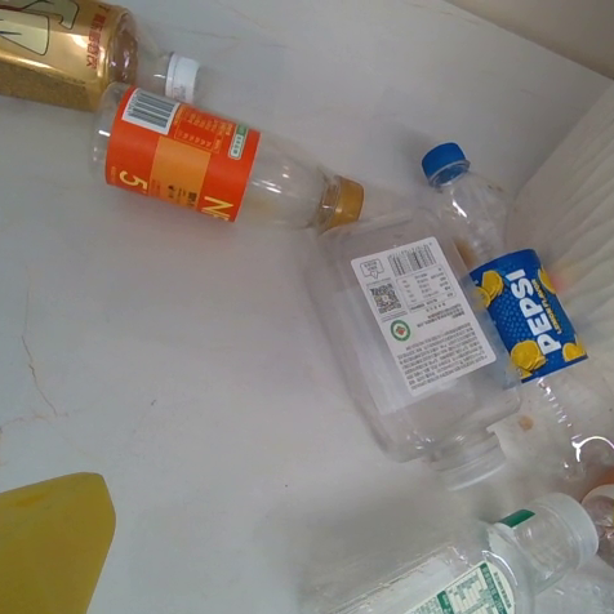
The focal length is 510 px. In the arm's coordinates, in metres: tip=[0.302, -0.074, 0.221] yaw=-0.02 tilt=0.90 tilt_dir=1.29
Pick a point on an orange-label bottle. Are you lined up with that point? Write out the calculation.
Orange-label bottle: at (176, 154)
Spot straight below the gripper: (246, 517)
Offset right in the picture: about -0.059 m
Offset up in the picture: about 0.182 m
Picture right, in the arm's axes = (cos(yaw), sin(yaw)) = (cos(-0.02), sin(-0.02)) = (1.000, -0.020)
Picture up, in the arm's axes = (-sin(yaw), cos(yaw)) = (0.020, 1.000)
Move = offset right * picture right + offset up * picture up = -0.059 * (1.000, -0.020) + 0.182 * (0.020, 1.000) = (-0.055, 0.183) m
Target = tip + move = (0.302, -0.074) + (-0.055, 0.183) = (0.247, 0.109) m
Distance to move = sqrt((-0.055)^2 + 0.183^2) = 0.191 m
Lined up (within 0.02 m)? 0.191 >= 0.02, so no
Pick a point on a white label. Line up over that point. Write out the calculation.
White label: at (436, 341)
Spot straight below the gripper: (246, 517)
Offset right in the picture: about 0.094 m
Offset up in the picture: about 0.092 m
Picture right, in the arm's axes = (cos(yaw), sin(yaw)) = (cos(-0.02), sin(-0.02)) = (1.000, -0.020)
Picture up, in the arm's axes = (-sin(yaw), cos(yaw)) = (0.020, 1.000)
Move = offset right * picture right + offset up * picture up = 0.094 * (1.000, -0.020) + 0.092 * (0.020, 1.000) = (0.096, 0.090) m
Target = tip + move = (0.302, -0.074) + (0.096, 0.090) = (0.398, 0.016) m
Distance to move = sqrt(0.096^2 + 0.090^2) = 0.132 m
Lined up already (within 0.02 m)? 0.132 >= 0.02, so no
